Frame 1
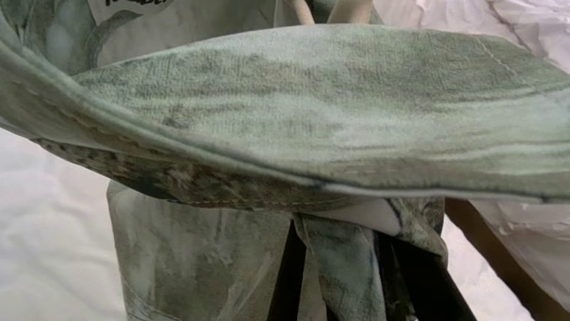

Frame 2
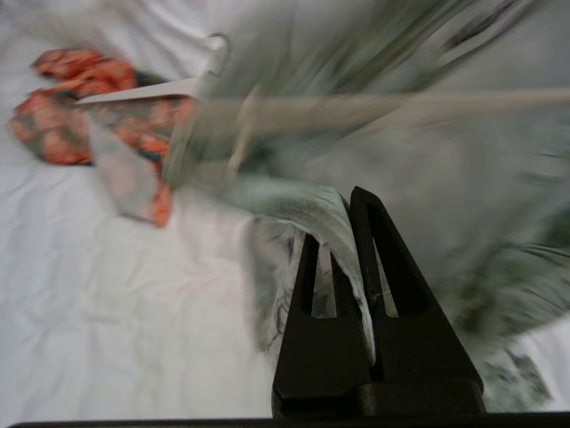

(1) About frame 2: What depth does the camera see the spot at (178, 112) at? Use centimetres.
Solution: Roughly 76.4 cm.
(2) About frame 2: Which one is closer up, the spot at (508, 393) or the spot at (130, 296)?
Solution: I'd say the spot at (508, 393).
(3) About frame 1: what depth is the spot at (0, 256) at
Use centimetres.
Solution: About 44.3 cm from the camera.
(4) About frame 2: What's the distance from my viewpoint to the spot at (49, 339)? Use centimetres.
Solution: Estimated at 54.8 cm.
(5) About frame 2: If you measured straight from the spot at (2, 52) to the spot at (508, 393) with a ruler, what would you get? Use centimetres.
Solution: 118.1 cm
